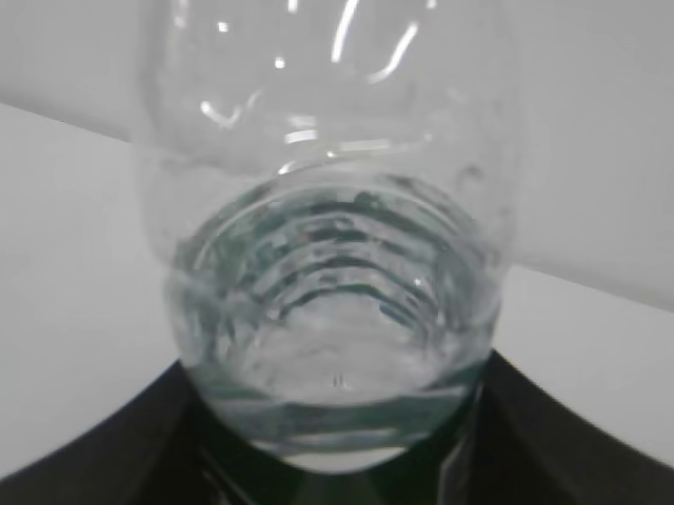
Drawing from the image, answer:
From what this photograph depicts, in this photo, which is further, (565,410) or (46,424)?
(46,424)

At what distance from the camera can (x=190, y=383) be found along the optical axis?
91mm

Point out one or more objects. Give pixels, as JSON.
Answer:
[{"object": "bottle", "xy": [337, 264]}]

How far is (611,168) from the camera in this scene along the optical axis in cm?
35.2

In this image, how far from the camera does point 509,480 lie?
7.7 centimetres

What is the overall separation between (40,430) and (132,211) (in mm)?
191

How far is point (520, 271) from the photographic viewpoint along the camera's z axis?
0.386 m

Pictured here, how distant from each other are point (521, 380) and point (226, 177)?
0.294 metres

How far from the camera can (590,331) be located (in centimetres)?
34.2

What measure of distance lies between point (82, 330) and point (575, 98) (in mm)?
331

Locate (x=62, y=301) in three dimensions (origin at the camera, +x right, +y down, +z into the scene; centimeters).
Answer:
(-16.5, 4.0, 30.9)

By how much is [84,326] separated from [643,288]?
386mm

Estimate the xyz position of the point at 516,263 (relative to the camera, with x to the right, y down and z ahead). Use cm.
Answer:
(13.5, 2.2, 39.6)

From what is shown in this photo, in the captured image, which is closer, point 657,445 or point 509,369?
point 509,369

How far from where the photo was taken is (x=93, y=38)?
456mm

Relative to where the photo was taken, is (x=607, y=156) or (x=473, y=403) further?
(x=607, y=156)

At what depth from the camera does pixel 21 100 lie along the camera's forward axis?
523 mm

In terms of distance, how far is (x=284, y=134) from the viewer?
35.1 cm
